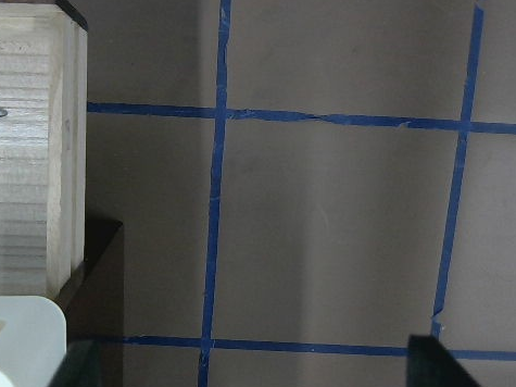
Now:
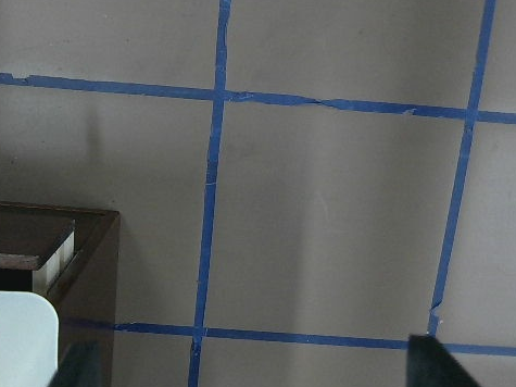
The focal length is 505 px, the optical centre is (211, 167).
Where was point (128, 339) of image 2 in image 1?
[138, 352]
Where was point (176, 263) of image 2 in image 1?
[183, 276]
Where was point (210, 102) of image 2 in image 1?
[212, 120]
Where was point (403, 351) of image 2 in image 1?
[405, 355]
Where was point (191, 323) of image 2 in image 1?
[199, 335]
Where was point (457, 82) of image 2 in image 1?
[450, 94]
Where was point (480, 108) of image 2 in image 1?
[473, 119]
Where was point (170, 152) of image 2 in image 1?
[174, 169]
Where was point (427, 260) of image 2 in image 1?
[427, 268]
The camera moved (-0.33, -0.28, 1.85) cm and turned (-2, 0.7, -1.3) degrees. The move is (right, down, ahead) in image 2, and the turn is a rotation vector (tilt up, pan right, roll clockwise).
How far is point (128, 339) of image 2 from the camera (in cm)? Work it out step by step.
Same point in image 1: (138, 352)
Lens distortion: small
With the camera's turn undone = (138, 352) rotated by (2, -0.7, 1.3) degrees = (129, 331)
Shift in y = 331 - 339 = -8 px, too small to triangulate
Depth: about 51.5 cm
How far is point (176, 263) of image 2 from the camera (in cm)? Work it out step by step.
Same point in image 1: (183, 276)
Lens distortion: small
With the camera's turn undone = (183, 276) rotated by (2, -0.7, 1.3) degrees = (175, 257)
Shift in y = 257 - 263 = -6 px, too small to triangulate
Depth: about 49.9 cm
